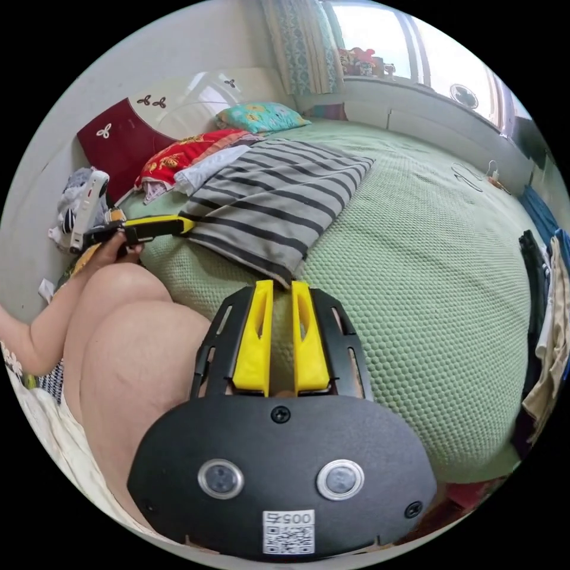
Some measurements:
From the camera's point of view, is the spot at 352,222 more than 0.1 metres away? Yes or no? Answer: yes
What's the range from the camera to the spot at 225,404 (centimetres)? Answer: 4.6 centimetres
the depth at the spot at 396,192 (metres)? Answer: 0.230 metres
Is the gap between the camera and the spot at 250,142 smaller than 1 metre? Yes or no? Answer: yes
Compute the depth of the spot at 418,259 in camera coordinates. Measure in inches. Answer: 6.3 inches
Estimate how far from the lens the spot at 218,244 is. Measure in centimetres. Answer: 19.9 centimetres
